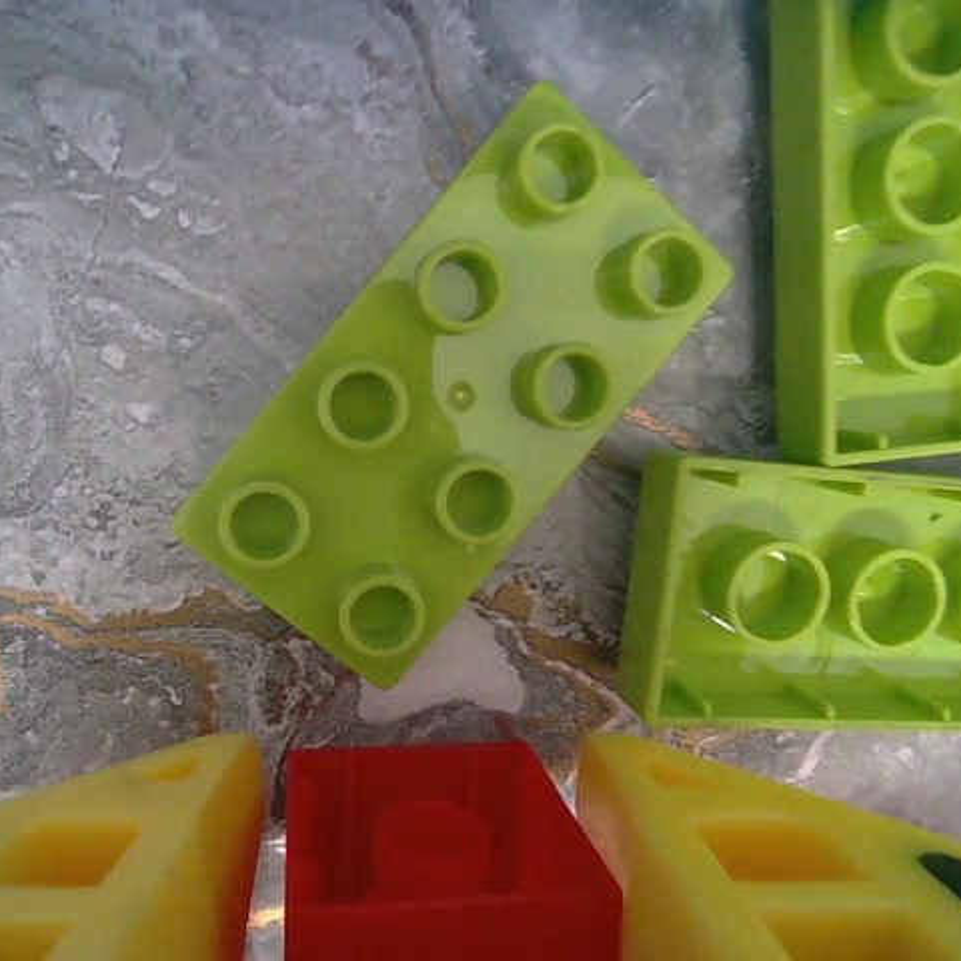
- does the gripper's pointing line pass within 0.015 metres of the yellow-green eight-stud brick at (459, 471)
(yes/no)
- no
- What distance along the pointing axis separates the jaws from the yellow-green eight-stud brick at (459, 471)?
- 0.009 metres
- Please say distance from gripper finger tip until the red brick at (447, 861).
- 0.012 metres
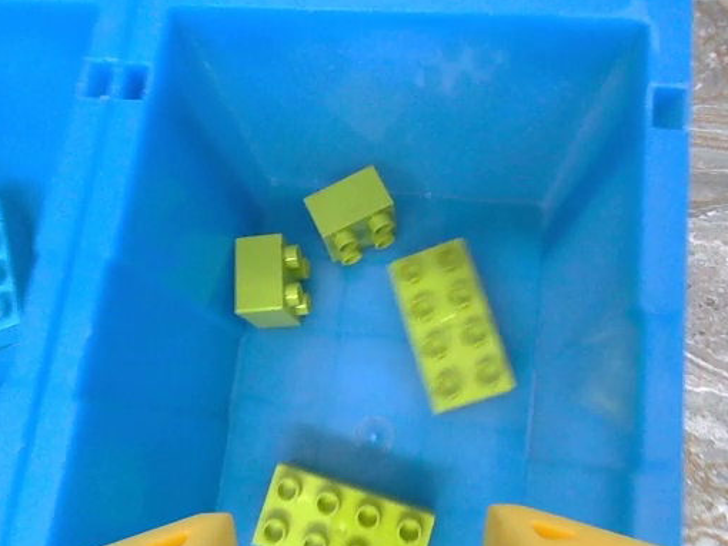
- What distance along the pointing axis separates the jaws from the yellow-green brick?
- 0.087 metres
